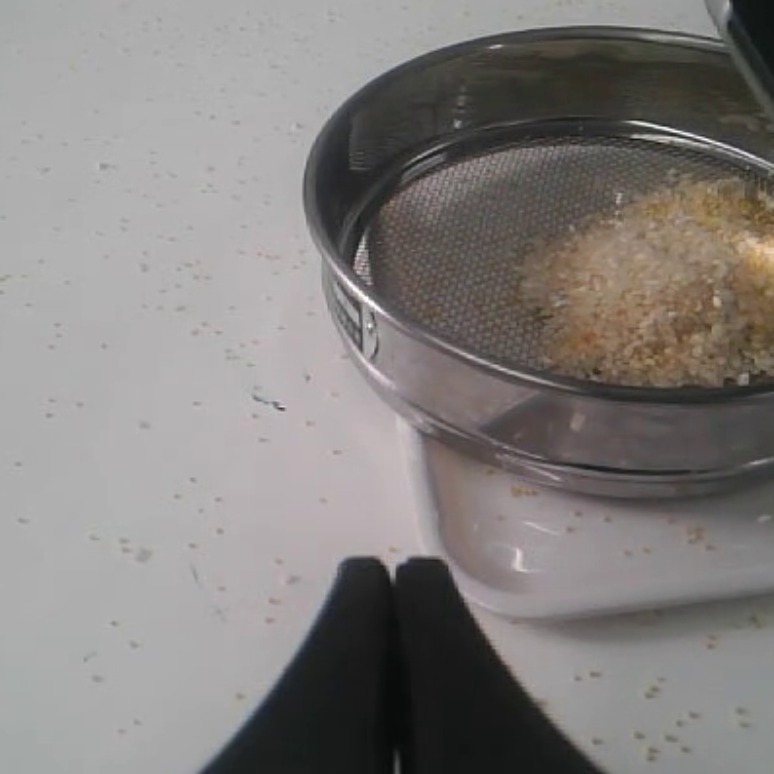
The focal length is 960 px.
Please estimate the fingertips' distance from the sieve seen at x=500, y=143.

~31.0 cm

